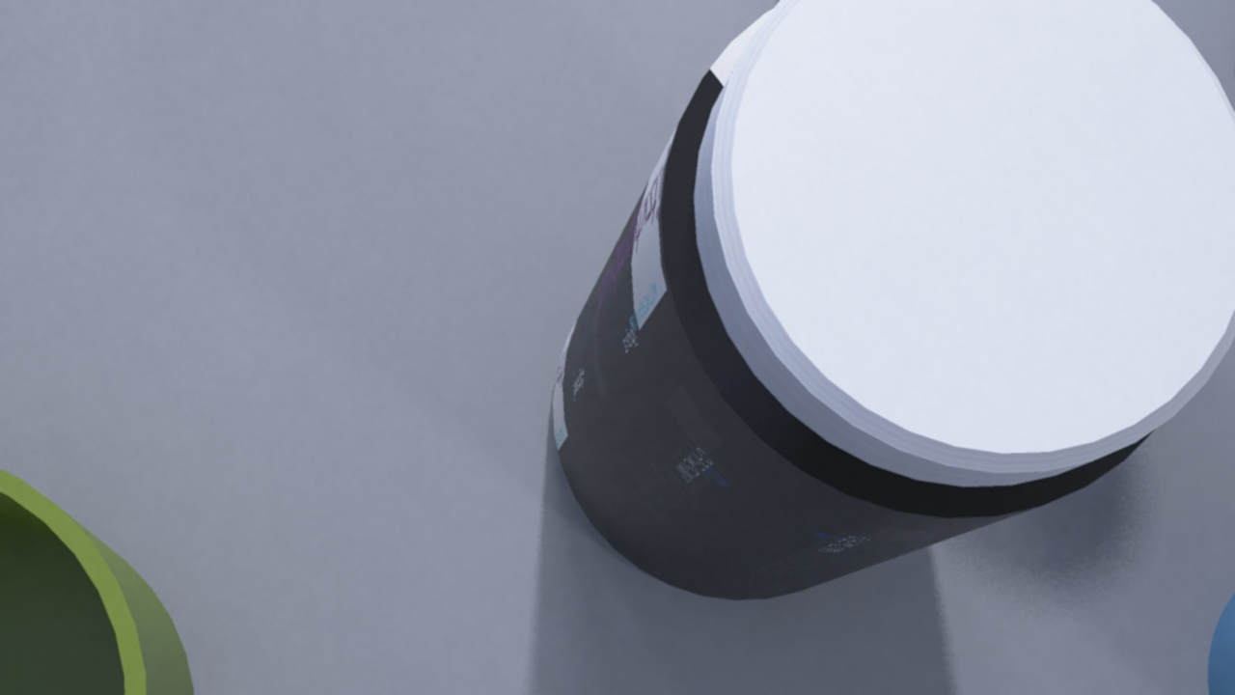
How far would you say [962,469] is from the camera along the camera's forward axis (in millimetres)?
203

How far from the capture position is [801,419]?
0.21 meters

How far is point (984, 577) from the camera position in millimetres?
356

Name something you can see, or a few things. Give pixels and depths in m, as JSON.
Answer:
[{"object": "jar", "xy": [900, 286], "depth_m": 0.203}]

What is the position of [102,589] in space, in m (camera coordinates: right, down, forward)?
(-0.075, 0.035, 0.255)

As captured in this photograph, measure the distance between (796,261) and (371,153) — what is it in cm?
17.3

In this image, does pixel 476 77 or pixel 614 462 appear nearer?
pixel 614 462

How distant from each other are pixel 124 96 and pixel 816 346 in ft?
0.66

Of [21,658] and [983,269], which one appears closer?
[983,269]

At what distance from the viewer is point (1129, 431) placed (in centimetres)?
20.4

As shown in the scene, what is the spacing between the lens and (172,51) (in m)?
0.35

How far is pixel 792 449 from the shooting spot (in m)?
0.22

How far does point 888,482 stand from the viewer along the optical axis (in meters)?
0.22

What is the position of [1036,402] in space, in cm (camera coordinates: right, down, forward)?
(4.9, 0.6, 20.3)

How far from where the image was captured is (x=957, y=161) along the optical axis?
0.682ft

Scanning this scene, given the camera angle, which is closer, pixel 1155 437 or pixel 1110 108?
pixel 1110 108

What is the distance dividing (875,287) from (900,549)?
0.216ft

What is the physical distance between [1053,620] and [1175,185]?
0.16 meters
